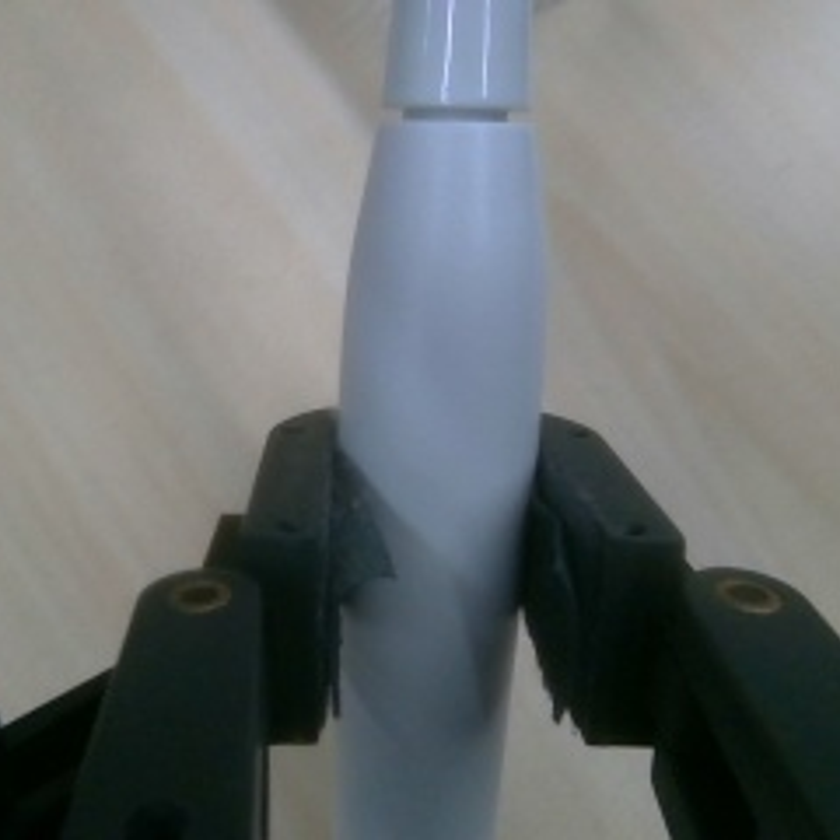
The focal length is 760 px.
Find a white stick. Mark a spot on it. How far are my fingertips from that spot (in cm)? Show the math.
Where the fingertips would meet: at (415, 464), depth ~ 11.2 cm
White stick: at (442, 348), depth ~ 8.2 cm
Forward = object depth - fingertip depth = 8.2 - 11.2 = -3.0 cm
Right of the fingertips ~ 0.1 cm
Down from the fingertips ~ -1.4 cm
Distance = sqrt(forward**2 + right**2 + down**2) = sqrt((-3.0)**2 + 0.1**2 + (-1.4)**2) = 3.3 cm
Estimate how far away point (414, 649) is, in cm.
9.2
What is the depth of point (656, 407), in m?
0.199
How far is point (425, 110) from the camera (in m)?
0.079
